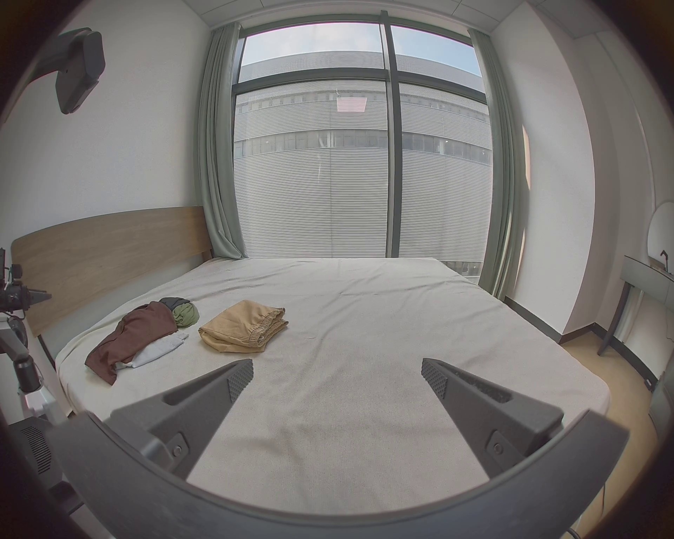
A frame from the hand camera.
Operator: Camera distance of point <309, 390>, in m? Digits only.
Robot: 0.355
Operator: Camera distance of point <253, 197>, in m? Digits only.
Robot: 1.453
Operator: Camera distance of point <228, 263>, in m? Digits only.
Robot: 1.318
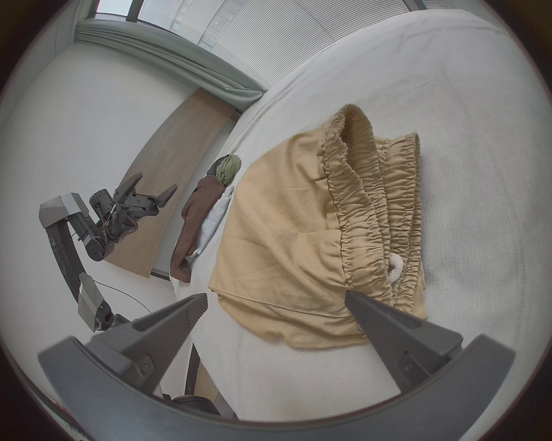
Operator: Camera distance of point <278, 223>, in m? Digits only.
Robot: 0.148
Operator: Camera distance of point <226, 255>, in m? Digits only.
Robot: 0.176
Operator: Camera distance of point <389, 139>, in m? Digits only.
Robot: 0.115
